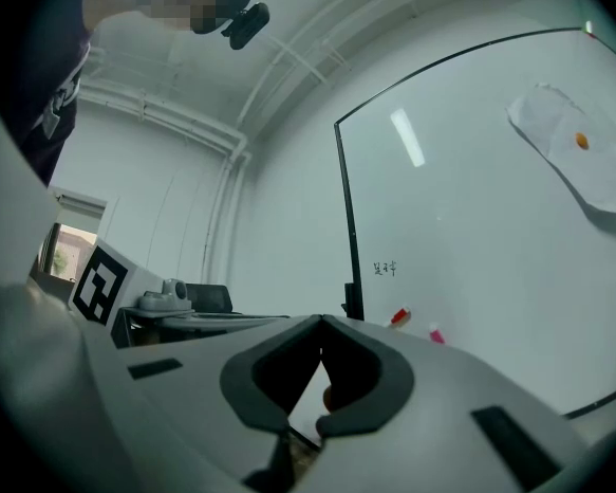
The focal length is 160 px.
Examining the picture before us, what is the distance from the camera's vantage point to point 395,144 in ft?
1.03

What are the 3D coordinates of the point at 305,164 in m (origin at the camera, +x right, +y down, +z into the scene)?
(-0.024, -0.689, 1.245)

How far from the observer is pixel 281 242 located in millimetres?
1295

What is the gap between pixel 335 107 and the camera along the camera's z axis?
3.590 feet

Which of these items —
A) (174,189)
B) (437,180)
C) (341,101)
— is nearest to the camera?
(437,180)

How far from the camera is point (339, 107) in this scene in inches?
41.45

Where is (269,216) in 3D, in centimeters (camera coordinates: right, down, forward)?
(-37.7, -29.4, 153.9)

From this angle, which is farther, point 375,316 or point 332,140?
point 332,140

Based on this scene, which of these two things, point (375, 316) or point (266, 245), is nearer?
point (375, 316)

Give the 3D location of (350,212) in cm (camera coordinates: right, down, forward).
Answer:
(10.8, -8.8, 39.2)

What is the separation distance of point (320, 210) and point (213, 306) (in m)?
0.84

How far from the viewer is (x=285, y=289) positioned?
115.2 cm

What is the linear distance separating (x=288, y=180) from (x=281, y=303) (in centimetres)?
106.1

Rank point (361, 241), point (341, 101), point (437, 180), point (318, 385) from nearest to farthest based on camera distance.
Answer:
point (437, 180)
point (361, 241)
point (318, 385)
point (341, 101)

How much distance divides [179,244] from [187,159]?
104.4 cm

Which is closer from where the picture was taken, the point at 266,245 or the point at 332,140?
the point at 332,140

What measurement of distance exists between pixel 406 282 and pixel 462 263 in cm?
10.6

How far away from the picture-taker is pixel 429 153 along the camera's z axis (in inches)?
9.94

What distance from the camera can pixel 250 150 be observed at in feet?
7.05

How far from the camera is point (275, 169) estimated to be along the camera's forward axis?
1.70 meters

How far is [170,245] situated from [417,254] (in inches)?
73.83

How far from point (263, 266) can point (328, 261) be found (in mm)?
769

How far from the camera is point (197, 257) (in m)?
1.46
